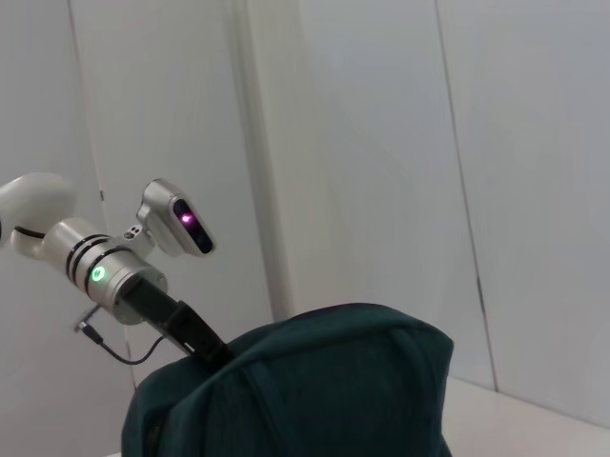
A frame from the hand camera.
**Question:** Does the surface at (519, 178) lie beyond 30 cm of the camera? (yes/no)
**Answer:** Yes

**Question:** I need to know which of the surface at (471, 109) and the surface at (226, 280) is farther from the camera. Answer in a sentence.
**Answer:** The surface at (226, 280) is the more distant one.

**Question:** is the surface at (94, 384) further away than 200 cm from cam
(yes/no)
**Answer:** No

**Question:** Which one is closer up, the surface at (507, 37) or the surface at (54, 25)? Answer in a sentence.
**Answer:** That's the surface at (507, 37).

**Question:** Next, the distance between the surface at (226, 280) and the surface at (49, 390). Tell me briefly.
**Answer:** About 41.0 cm apart.

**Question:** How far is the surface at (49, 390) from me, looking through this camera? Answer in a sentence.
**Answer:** The camera is 115.4 cm from the surface at (49, 390).

